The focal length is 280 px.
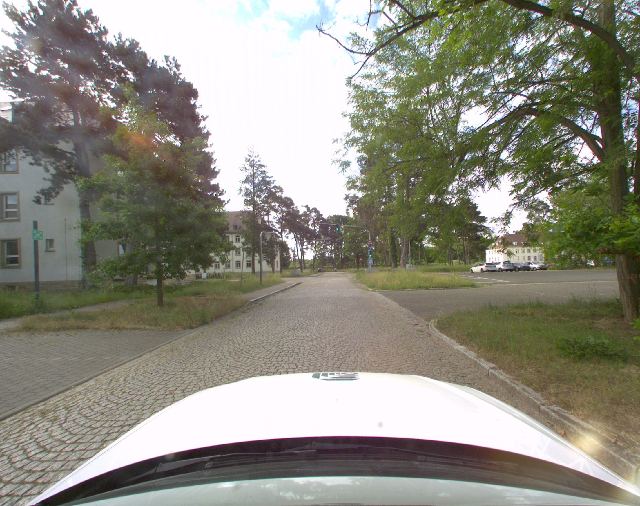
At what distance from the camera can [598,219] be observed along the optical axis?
2.91m

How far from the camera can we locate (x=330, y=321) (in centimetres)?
764

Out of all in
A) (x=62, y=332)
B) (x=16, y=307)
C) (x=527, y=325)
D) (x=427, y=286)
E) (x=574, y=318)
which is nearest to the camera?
(x=527, y=325)

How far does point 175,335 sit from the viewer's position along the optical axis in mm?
7289

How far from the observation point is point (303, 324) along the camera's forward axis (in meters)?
7.40

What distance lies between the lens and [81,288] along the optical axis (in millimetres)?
21413

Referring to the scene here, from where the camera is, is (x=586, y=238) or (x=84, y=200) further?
(x=84, y=200)

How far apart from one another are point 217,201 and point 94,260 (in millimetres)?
13099

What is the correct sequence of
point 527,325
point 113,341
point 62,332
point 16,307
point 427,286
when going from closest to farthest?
point 527,325, point 113,341, point 62,332, point 16,307, point 427,286

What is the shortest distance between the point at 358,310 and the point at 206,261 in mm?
6069

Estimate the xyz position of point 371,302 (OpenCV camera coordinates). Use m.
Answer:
(2.19, 2.09, 11.84)

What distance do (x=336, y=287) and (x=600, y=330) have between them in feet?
52.2

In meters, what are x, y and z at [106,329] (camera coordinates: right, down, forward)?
(-5.94, 2.11, 8.00)

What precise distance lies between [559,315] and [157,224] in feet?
42.7

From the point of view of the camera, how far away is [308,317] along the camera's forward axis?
8463 mm

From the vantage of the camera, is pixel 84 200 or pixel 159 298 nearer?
pixel 159 298

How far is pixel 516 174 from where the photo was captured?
12.2 ft

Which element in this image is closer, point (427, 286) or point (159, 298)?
point (159, 298)

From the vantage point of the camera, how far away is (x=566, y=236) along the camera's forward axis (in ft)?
10.1

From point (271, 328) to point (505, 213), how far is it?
7.08 m

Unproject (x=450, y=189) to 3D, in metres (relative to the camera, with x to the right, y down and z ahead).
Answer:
(2.99, -1.41, 6.37)

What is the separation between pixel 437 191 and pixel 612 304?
4.04 m

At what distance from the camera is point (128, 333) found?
7.64 m
